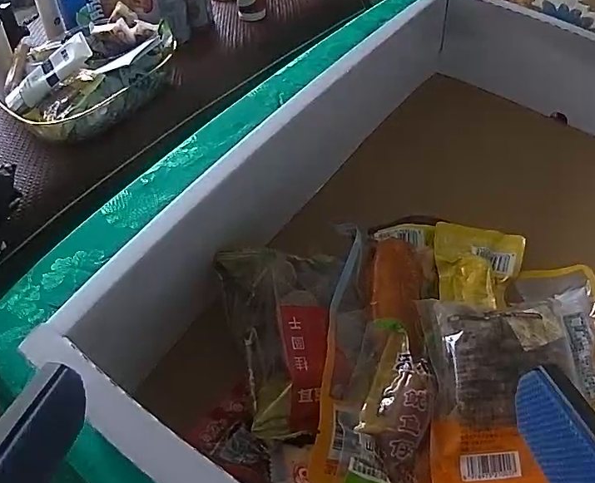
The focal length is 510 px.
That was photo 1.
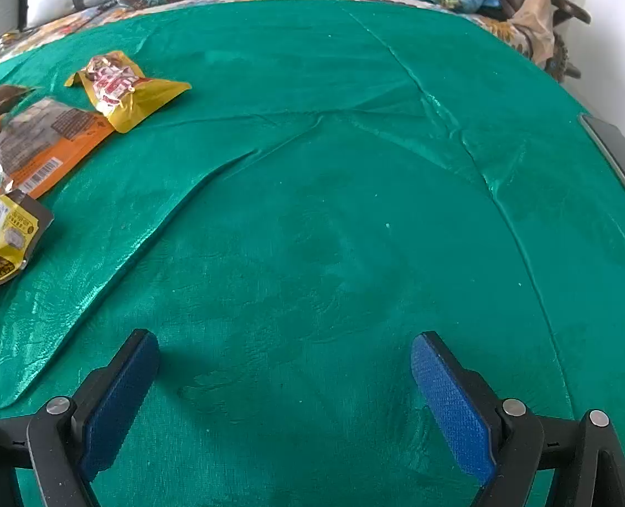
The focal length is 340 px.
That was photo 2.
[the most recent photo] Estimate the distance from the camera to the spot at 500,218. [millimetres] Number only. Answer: 155
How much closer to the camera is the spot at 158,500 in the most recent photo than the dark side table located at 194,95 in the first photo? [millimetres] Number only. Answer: 552
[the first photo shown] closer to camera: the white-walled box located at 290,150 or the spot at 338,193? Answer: white-walled box located at 290,150
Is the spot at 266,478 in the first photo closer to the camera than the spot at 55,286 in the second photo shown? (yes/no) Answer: no
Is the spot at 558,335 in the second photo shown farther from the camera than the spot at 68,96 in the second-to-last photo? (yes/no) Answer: no
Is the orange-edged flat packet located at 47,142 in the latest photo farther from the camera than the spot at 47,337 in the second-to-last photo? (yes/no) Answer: no
